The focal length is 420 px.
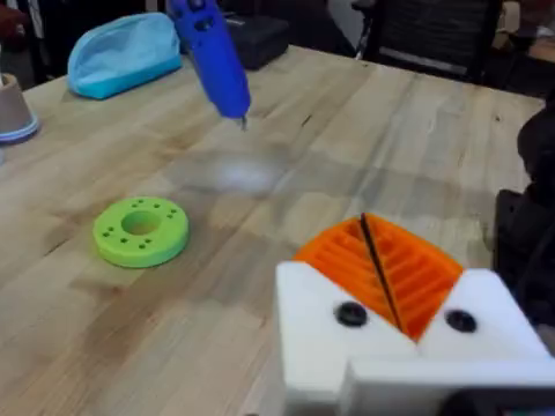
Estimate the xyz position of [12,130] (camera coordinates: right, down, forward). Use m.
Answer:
(-0.336, -0.099, 0.517)

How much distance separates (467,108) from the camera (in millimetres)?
753

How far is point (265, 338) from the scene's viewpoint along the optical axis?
1.099ft

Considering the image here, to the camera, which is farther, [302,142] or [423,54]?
[423,54]

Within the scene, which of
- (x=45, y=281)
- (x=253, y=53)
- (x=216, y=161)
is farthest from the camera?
(x=253, y=53)

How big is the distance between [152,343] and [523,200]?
0.371 m

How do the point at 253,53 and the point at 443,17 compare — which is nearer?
the point at 253,53

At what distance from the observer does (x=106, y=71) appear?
2.117ft

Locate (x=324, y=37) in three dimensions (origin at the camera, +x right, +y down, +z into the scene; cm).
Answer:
(21.9, -80.3, 200.7)

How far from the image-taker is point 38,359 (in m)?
0.298

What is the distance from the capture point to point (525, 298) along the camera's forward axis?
0.386 m

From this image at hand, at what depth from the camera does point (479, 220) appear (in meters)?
0.492

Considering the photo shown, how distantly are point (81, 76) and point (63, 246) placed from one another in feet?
1.133

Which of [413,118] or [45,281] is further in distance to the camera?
[413,118]

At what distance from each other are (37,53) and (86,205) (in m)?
2.547

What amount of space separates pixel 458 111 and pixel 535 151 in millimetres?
411

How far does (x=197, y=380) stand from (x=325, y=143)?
39.2 cm

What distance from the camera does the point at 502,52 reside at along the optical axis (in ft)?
5.595

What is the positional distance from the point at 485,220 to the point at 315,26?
173.7cm

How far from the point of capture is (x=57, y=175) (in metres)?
0.480

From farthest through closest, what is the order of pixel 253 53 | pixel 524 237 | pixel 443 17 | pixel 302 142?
pixel 443 17 → pixel 253 53 → pixel 302 142 → pixel 524 237

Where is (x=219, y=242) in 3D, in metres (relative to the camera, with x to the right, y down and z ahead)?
(-0.059, 0.034, 0.418)

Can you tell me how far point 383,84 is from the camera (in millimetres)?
805
